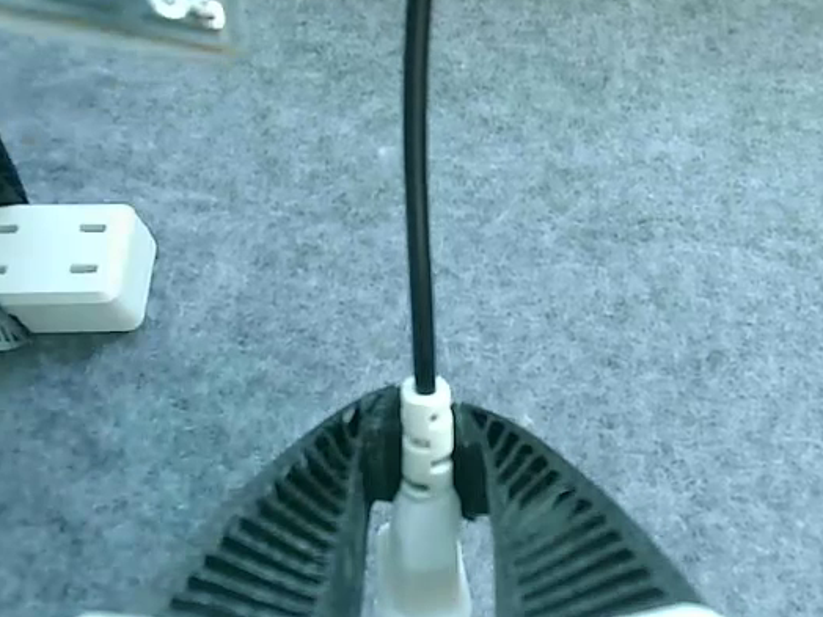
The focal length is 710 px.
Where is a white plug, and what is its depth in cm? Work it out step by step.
Location: (65, 267)
Edges: (57, 206), (57, 332)
Span in pixels = 332 − 206 = 126 px
Real span ≈ 3.2 cm
Distance = focal length × real span ÷ span in pixels = 710 × 3.2 ÷ 126 = 18.0 cm
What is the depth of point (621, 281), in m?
0.207
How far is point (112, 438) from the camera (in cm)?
17.4
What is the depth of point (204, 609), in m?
0.078
